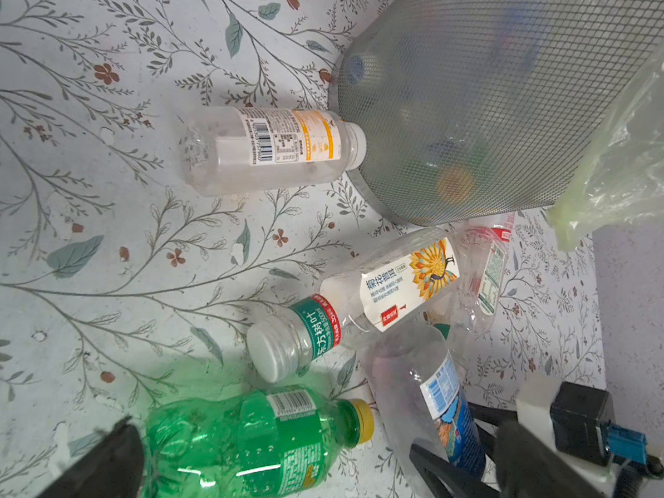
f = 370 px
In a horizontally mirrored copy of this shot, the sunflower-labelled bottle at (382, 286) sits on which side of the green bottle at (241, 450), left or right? Left
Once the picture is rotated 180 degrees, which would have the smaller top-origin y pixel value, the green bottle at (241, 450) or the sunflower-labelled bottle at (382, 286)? The green bottle
